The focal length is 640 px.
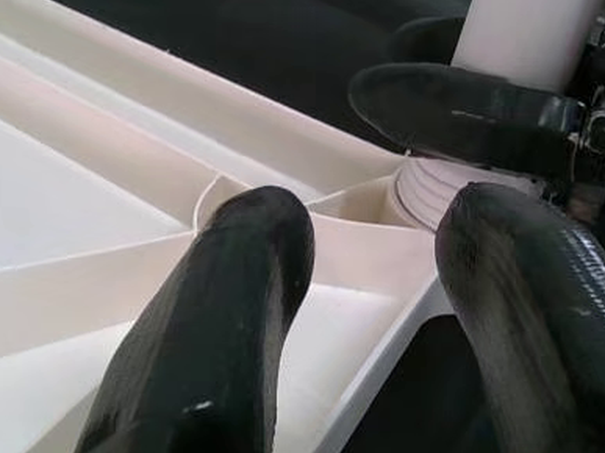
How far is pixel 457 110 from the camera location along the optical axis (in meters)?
0.17

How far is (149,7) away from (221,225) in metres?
0.34

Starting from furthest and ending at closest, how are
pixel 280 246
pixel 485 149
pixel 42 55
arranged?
1. pixel 42 55
2. pixel 485 149
3. pixel 280 246

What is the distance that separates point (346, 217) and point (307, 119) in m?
0.04

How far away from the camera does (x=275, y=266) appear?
78mm

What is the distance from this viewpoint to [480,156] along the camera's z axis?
0.567 ft

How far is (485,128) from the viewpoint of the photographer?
16.7 cm

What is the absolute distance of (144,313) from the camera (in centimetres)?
7.1

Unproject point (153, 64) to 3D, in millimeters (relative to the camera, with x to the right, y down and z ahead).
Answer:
(-65, -71, 276)

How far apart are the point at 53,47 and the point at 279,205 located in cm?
25.9

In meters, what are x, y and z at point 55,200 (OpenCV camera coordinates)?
(-0.095, -0.010, 0.247)

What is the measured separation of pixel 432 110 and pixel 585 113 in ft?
0.13

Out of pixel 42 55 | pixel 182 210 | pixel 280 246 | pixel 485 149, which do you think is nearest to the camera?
pixel 280 246

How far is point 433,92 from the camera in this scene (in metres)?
0.17

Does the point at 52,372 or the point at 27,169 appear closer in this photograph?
the point at 52,372

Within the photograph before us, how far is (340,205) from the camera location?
232mm

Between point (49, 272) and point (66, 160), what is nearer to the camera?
point (49, 272)

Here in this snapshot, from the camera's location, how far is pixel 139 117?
11.17 inches

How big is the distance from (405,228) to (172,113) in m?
0.13

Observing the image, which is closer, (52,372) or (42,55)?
(52,372)

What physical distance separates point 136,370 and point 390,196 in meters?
0.17

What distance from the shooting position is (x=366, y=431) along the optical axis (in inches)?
7.82

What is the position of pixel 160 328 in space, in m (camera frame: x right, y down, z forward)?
(-0.014, 0.010, 0.065)
